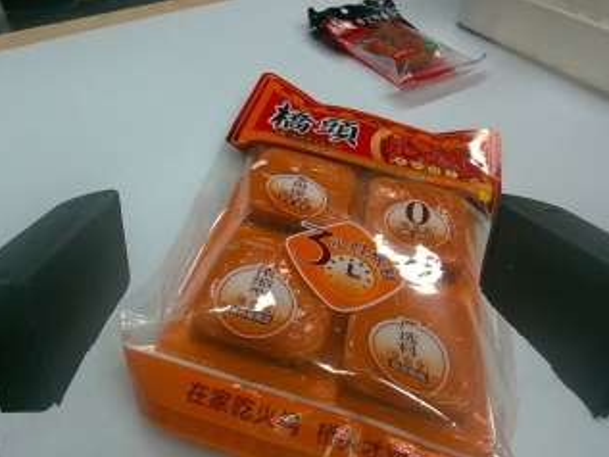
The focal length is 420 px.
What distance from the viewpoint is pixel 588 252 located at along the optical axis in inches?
2.84

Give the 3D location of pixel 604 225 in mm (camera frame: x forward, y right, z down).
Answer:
(282, 195, -2)

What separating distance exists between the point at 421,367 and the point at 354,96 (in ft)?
0.801

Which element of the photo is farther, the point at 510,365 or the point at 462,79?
the point at 462,79

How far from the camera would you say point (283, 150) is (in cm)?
26.4

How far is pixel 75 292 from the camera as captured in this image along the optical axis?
0.072 metres

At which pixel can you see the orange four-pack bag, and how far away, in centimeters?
[333,294], 19.1 centimeters

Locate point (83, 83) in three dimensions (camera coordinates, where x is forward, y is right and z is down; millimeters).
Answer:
(321, -177, -116)

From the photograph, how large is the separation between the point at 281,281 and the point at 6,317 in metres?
0.132

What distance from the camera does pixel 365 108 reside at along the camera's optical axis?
342 millimetres

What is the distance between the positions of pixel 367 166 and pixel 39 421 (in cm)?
22.0

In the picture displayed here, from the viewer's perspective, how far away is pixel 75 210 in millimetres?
80

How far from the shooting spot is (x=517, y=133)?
343 millimetres

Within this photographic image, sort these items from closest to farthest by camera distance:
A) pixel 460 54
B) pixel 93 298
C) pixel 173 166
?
pixel 93 298, pixel 173 166, pixel 460 54

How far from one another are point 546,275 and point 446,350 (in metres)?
0.114

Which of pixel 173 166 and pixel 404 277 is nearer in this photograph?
pixel 404 277

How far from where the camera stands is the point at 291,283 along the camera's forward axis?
0.624 ft

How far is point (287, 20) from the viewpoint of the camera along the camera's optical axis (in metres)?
0.439
